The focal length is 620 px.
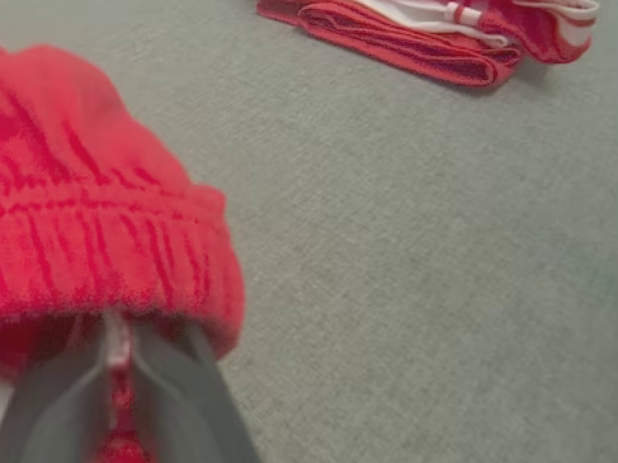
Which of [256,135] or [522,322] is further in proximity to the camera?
[256,135]

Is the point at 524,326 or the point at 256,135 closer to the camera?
the point at 524,326

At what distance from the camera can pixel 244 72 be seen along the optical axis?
30.4 centimetres

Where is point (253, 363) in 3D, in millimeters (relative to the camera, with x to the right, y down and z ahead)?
(-16, 38, 186)

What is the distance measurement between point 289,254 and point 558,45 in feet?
0.608

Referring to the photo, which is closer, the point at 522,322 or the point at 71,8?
the point at 522,322

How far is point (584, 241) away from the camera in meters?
0.269

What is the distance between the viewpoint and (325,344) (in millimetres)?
198

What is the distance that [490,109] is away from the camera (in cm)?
31.8

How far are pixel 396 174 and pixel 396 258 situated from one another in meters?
0.048

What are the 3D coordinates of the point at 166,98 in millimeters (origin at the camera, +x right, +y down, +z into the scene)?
(-62, -59, 275)

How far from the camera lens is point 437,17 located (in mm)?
340

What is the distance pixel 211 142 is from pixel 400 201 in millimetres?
75

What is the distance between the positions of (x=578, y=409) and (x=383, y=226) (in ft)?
0.256

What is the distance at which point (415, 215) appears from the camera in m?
0.250

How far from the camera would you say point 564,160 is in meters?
0.305

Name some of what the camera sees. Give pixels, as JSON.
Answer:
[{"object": "elastic waistband", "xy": [67, 246]}]

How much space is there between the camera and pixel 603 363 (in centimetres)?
22.8
